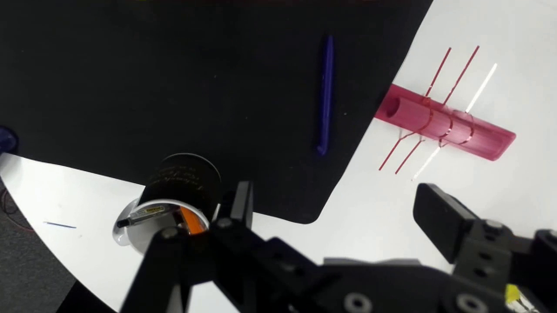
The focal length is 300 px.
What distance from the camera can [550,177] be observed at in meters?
0.422

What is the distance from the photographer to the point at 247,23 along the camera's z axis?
1.005 feet

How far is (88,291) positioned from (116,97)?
3.681 feet

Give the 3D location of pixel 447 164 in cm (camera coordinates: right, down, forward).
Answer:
(23.4, 1.2, 40.4)

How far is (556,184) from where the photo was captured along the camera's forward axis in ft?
1.403

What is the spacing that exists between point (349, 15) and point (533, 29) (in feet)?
0.670

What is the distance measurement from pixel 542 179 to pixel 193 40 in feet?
1.647

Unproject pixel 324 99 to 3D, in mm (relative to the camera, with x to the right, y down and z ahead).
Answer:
(59, -65, 345)

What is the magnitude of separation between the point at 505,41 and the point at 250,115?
0.964 feet

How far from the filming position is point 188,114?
1.152 feet

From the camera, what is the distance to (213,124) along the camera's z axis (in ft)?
1.176

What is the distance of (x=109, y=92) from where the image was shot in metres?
0.334

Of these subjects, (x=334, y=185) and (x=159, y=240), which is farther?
(x=334, y=185)

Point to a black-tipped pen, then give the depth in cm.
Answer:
[149, 213], 30.4 cm

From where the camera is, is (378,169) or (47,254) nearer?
(378,169)

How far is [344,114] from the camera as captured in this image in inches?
14.11

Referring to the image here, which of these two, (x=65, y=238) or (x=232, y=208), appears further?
(x=65, y=238)

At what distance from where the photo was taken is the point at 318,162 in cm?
38.9
